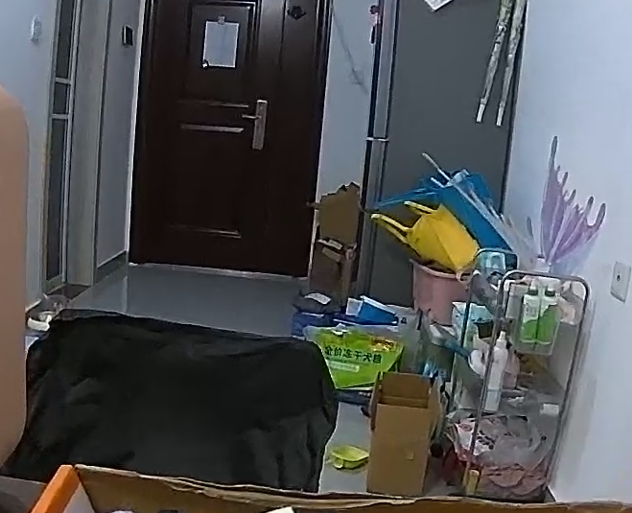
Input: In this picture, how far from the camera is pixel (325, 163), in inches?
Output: 179.7 in
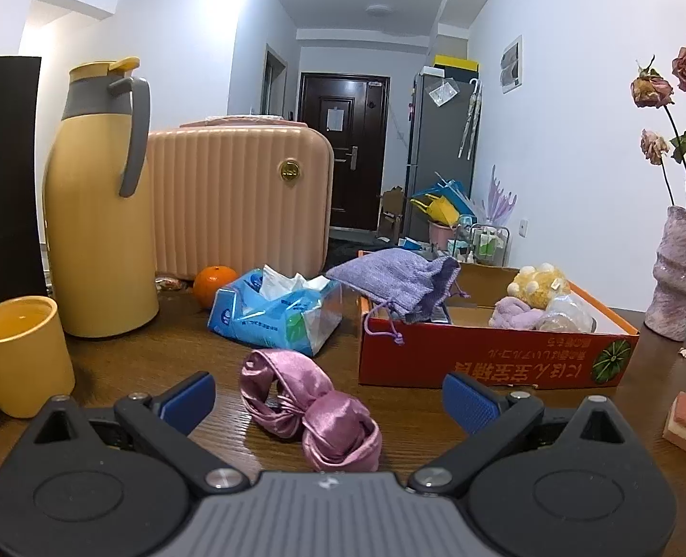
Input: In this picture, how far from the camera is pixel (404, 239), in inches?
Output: 120.6 in
